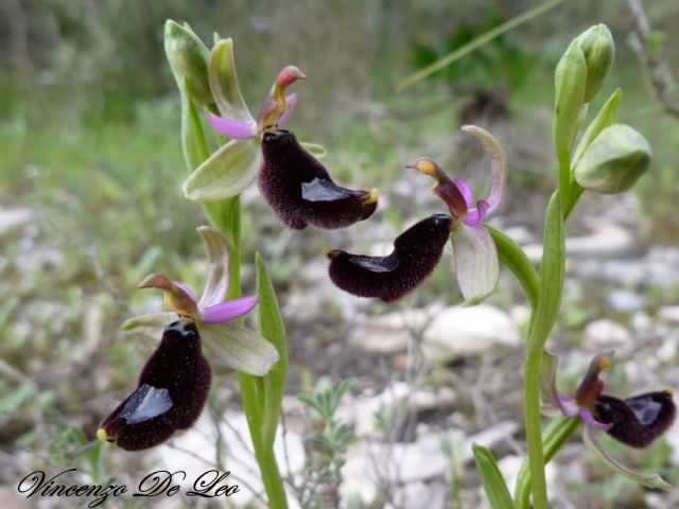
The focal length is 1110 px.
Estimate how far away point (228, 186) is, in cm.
14.7
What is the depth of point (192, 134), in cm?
15.6
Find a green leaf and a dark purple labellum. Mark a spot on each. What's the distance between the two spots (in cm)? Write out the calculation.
Green leaf: at (279, 343), depth ≈ 15.0 cm
Dark purple labellum: at (162, 392), depth ≈ 14.4 cm
Difference across the image ≈ 1.6 cm
Depth difference = 15.0 − 14.4 = 0.6 cm
Distance = √(difference across the image² + depth difference²) = √(1.6² + 0.6²) = 1.7 cm
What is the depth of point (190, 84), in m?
0.153
